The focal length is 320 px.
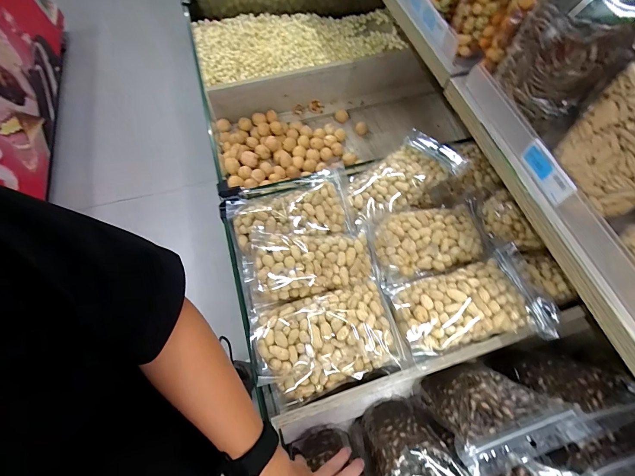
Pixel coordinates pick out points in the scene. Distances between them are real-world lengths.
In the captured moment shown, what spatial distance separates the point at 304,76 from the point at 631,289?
2.308ft

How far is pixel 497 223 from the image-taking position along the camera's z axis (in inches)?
21.60

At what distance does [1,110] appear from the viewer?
1.196m

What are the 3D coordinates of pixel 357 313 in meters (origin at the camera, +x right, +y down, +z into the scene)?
(0.056, 0.106, 0.451)

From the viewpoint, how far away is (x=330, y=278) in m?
0.495

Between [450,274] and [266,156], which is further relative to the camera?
[266,156]

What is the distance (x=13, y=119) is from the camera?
1.231 meters

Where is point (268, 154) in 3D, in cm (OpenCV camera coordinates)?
(-11.5, -19.7, 75.8)

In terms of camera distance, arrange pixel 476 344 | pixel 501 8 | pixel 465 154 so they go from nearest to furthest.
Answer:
pixel 501 8 < pixel 476 344 < pixel 465 154

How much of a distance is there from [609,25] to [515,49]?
0.106 meters

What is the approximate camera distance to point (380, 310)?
0.469 metres

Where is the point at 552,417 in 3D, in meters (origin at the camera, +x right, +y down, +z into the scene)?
(0.275, 0.211, 0.377)

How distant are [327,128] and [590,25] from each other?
1.849 feet

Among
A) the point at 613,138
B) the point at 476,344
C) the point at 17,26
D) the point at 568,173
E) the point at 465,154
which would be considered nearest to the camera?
the point at 613,138

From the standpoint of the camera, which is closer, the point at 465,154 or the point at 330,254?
the point at 330,254

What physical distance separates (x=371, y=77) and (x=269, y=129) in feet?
0.984

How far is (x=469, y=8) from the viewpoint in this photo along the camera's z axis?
44.5 centimetres

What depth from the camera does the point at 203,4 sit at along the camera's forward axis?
845 millimetres

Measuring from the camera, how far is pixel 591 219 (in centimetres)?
35.5

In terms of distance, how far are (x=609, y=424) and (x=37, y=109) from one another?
2031 mm

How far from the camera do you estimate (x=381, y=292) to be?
0.507 meters

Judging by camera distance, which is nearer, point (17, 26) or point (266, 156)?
point (266, 156)

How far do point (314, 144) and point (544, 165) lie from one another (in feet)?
1.658
